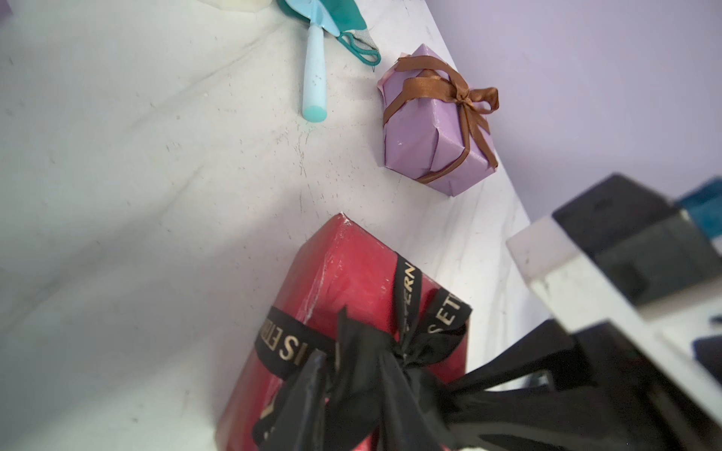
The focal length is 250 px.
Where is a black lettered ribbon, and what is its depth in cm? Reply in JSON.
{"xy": [430, 335], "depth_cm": 16.6}
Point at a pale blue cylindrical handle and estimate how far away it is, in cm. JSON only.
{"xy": [314, 74], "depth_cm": 26.3}
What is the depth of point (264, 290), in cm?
19.8
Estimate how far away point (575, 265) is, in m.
0.082
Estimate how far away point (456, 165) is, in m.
0.308
